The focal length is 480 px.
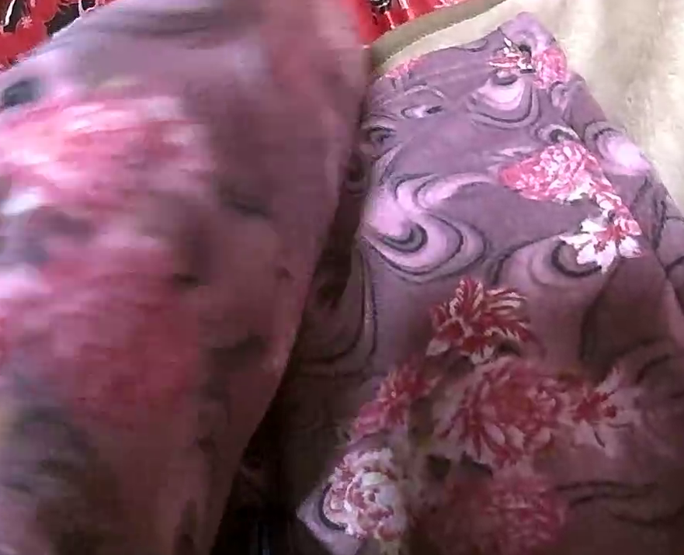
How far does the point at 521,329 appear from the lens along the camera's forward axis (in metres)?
0.09

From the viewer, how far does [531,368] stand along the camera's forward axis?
87 mm

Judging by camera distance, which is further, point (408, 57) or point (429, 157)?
point (408, 57)

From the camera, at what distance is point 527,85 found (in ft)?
0.48

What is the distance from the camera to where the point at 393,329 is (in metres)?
0.11

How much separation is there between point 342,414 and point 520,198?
69 mm

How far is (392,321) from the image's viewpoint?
11.2 cm

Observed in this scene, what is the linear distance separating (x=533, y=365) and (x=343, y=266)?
0.198 feet

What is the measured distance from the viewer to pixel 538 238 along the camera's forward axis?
102 millimetres

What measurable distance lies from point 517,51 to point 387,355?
5.11 inches

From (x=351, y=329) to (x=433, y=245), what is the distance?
29 mm

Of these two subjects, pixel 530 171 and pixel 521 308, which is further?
pixel 530 171

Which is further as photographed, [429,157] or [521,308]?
[429,157]

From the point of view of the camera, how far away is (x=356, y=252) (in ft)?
0.43

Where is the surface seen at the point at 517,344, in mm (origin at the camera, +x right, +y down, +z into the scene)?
(35, 12, 91)

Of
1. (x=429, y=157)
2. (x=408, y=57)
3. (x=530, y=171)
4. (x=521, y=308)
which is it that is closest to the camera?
(x=521, y=308)

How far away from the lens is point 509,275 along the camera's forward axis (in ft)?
0.33

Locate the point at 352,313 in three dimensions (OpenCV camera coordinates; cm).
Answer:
(0.3, 0.9, 12.0)

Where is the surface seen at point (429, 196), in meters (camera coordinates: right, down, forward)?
(0.024, -0.022, 0.128)

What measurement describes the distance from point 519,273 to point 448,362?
2.5 centimetres

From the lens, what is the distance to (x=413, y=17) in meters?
0.28

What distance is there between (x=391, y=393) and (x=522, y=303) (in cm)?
3.5

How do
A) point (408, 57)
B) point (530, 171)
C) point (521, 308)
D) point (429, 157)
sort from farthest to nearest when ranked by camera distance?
point (408, 57), point (429, 157), point (530, 171), point (521, 308)
